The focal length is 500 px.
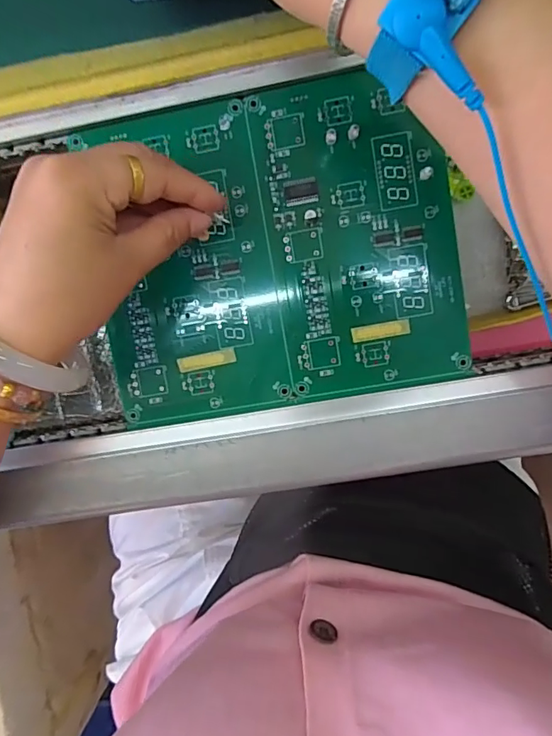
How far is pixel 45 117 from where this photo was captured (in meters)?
0.274

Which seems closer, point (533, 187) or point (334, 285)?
point (533, 187)

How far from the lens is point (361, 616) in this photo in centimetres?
27.6

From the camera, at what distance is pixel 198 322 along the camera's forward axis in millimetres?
286

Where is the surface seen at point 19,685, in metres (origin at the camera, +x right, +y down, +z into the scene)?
(-0.327, 0.405, 0.633)

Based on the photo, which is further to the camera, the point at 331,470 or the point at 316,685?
the point at 331,470

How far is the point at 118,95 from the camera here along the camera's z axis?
10.51 inches

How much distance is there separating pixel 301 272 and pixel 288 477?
11.6cm

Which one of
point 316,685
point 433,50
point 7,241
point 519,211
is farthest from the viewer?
point 316,685

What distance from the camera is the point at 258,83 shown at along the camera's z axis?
0.873ft

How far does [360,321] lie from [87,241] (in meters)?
0.149

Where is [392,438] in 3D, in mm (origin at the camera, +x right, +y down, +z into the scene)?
(65, 39, 275)

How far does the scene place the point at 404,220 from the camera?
272 millimetres

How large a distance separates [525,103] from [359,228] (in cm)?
12.0

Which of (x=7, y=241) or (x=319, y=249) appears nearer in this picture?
(x=7, y=241)

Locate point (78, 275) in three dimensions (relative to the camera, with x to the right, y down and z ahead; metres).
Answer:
(-0.080, -0.038, 0.203)

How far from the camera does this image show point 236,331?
0.286 m

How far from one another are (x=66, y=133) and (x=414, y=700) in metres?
0.337

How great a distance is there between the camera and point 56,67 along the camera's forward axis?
260 millimetres

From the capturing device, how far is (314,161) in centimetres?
27.1

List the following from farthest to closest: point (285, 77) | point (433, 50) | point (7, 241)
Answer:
point (285, 77), point (7, 241), point (433, 50)

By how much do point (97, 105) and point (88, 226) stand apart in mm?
113

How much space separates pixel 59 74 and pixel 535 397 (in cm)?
30.6
